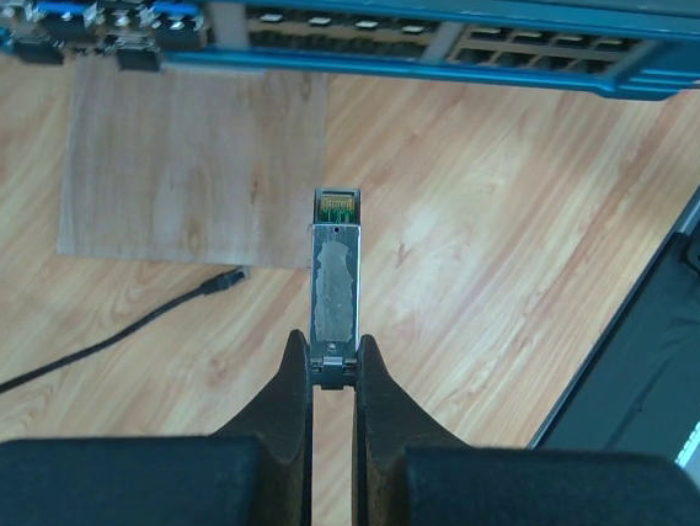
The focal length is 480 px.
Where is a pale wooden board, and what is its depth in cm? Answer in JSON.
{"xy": [185, 163], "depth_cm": 41.9}
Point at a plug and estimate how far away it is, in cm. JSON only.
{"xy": [337, 274], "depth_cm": 12.9}
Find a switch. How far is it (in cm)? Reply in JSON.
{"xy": [432, 35], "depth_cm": 14.8}
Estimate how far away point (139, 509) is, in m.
0.031
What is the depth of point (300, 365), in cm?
11.2
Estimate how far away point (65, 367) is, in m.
0.410
